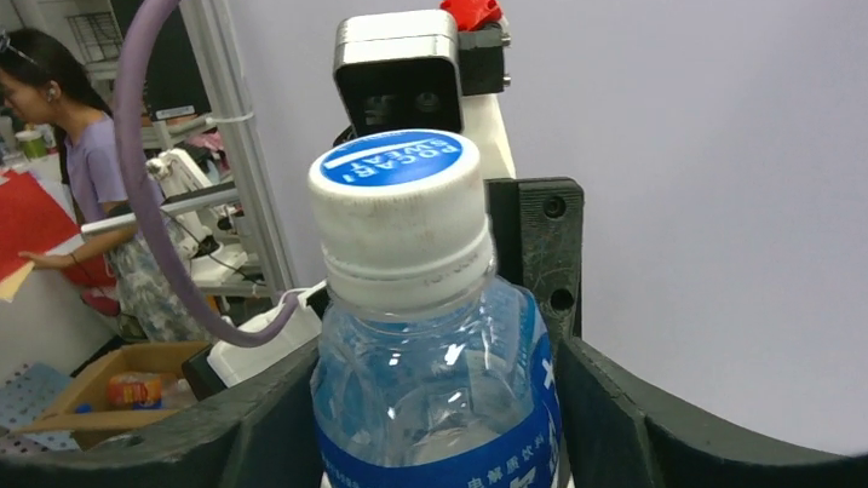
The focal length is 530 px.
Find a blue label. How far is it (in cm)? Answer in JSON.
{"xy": [396, 158], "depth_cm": 10.0}
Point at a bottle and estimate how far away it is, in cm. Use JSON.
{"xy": [435, 402], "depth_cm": 10.3}
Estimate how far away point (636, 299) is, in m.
0.641
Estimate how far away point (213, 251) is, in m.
1.358
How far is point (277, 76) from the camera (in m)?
0.581
